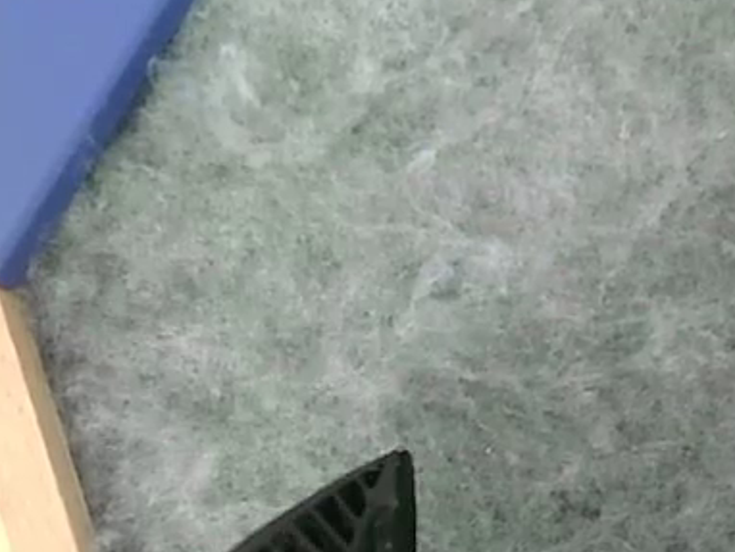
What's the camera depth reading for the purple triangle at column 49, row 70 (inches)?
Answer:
I'd estimate 6.2 inches.
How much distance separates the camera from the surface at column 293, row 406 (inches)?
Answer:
The camera is 6.1 inches from the surface at column 293, row 406.
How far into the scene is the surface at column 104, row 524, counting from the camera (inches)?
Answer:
Roughly 6.0 inches from the viewpoint.
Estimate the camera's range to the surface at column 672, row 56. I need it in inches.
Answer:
It's 6.4 inches away.
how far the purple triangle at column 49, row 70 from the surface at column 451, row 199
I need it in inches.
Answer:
They're about 2.8 inches apart.
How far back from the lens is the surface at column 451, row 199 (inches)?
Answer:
About 6.3 inches.
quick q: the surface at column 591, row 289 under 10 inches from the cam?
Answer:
Yes
